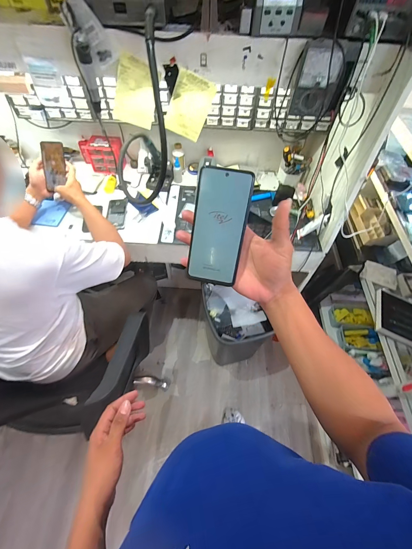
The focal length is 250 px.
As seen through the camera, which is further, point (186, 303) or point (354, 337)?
point (186, 303)

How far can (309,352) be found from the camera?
360mm

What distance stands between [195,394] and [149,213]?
0.997m

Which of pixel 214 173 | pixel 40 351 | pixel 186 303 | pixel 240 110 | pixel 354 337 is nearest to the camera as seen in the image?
pixel 214 173

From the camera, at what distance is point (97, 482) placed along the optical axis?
346 millimetres

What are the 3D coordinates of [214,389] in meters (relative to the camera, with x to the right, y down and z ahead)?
(0.049, 0.644, 1.400)

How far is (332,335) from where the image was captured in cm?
124.5

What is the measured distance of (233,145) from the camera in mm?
1136

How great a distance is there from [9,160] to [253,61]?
69.8 cm

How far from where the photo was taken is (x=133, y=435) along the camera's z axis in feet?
4.062

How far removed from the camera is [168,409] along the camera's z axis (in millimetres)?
1326

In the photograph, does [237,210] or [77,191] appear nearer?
[237,210]

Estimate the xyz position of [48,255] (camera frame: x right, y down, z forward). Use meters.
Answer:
(-0.363, -0.043, 0.577)

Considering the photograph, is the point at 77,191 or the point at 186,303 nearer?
the point at 77,191

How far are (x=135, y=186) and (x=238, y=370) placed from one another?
1116 mm

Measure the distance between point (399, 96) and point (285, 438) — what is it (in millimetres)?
1422

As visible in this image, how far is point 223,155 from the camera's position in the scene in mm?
1161

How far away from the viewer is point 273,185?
3.663 feet

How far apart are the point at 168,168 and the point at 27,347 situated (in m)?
0.811

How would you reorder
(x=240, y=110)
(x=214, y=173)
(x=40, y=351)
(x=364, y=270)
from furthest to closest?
(x=364, y=270)
(x=240, y=110)
(x=40, y=351)
(x=214, y=173)

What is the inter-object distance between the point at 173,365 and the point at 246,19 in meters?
1.428

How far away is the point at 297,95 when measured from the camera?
640 millimetres

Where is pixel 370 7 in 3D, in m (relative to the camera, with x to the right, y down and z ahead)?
(0.338, -0.551, 0.515)
